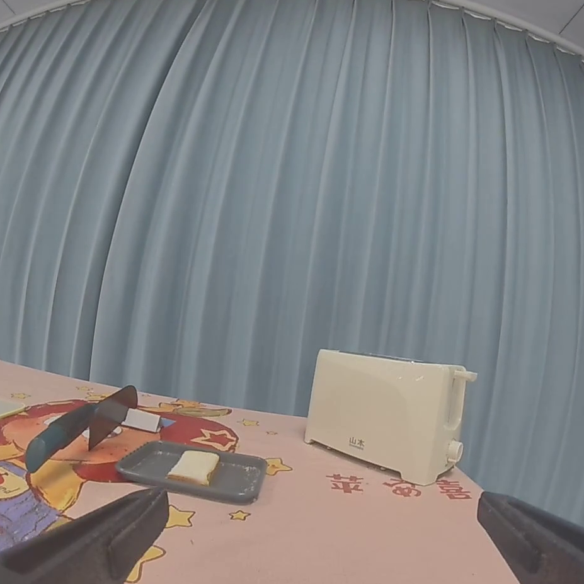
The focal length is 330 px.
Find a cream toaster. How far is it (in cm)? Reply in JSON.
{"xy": [390, 414], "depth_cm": 42.9}
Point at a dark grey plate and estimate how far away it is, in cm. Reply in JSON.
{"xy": [239, 474], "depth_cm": 35.9}
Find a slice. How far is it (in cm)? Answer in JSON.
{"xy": [197, 464], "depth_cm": 33.9}
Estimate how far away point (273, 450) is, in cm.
46.7
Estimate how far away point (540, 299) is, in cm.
123.6
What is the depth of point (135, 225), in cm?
116.3
